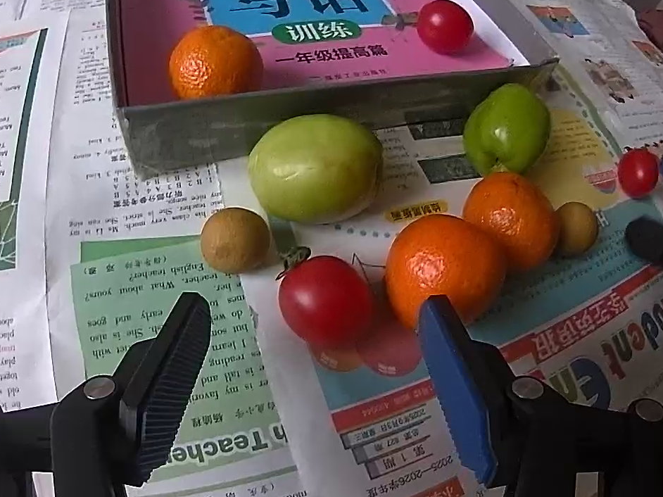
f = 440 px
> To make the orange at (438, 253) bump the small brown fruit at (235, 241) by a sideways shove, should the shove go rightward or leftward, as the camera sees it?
leftward
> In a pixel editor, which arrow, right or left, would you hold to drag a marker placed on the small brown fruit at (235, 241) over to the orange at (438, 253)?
right
